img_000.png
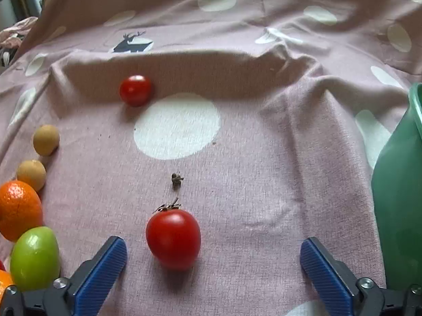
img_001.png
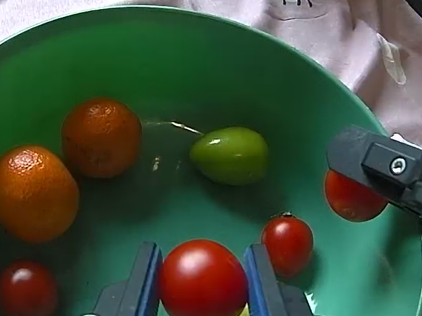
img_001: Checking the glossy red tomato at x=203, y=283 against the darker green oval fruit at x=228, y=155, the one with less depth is the glossy red tomato.
